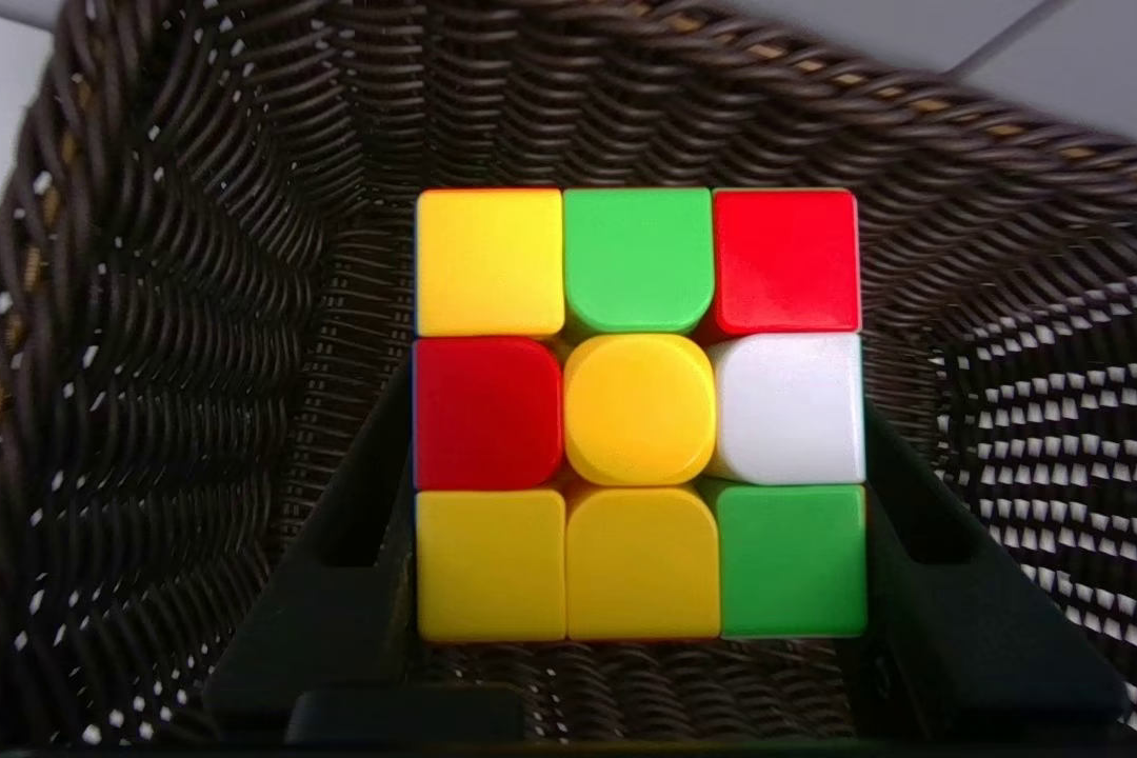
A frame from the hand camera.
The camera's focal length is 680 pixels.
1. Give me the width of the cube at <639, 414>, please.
about 2 cm
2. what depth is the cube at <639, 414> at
about 8 cm
